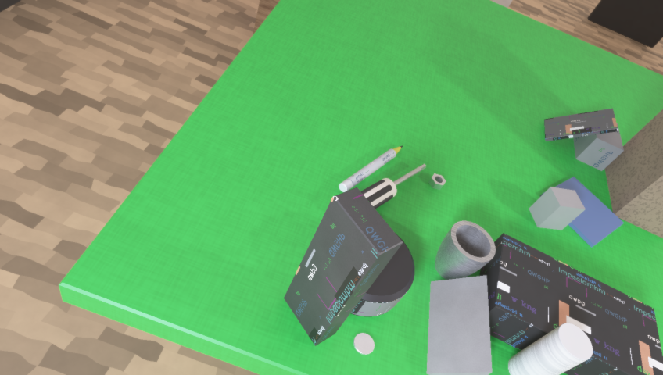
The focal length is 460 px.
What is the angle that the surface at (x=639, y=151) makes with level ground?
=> 90 deg.
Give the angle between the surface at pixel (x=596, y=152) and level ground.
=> 90 deg.
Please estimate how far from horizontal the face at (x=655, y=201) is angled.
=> 90 deg.
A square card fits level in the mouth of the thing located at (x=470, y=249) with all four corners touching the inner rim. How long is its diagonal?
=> 36 mm.
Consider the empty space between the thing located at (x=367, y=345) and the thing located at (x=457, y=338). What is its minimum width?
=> 48 mm.
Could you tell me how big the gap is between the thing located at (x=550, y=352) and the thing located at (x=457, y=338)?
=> 40 mm.
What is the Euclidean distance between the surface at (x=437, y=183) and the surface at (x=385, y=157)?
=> 66 mm.
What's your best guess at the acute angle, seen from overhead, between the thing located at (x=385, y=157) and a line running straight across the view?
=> 49 deg.
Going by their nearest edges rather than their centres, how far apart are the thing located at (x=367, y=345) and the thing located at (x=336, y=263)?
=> 16 mm.
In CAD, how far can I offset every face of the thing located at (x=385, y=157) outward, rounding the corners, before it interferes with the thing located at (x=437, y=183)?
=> 48 mm.
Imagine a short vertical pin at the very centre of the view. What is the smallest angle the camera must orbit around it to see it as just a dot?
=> 45 deg.
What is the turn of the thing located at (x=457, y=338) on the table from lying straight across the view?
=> 79 deg.
